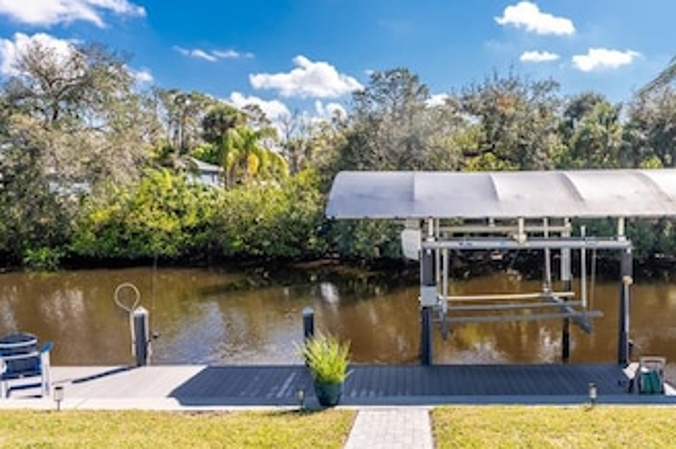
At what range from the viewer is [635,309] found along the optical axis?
47.0 feet

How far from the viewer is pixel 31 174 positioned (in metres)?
25.3

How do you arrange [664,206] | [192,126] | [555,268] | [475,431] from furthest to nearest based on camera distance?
1. [192,126]
2. [555,268]
3. [664,206]
4. [475,431]

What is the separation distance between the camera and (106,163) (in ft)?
82.8

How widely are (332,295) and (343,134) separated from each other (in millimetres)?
8321

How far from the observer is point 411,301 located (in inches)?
660

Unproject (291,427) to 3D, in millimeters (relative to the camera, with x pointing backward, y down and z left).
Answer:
(-6514, 2397, 484)

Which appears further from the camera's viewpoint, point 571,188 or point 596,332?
point 596,332

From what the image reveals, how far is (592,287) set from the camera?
669 inches

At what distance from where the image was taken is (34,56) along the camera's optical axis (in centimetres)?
2596

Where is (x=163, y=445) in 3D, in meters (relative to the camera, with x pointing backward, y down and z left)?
(-6.07, 2.35, 1.77)

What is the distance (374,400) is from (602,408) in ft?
10.1

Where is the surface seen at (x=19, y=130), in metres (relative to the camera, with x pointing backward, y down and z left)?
(-24.91, -3.82, 12.74)

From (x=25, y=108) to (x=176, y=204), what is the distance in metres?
7.22

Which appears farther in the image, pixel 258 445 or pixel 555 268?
pixel 555 268

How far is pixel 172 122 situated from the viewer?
5291cm

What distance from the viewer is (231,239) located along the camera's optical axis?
25611 millimetres

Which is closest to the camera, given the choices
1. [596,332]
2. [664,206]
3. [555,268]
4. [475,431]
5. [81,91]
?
[475,431]

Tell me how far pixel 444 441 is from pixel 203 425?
9.47 ft

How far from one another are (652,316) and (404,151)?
11533mm

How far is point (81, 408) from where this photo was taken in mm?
7830

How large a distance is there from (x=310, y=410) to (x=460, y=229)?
3.74m

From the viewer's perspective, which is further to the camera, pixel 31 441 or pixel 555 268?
pixel 555 268
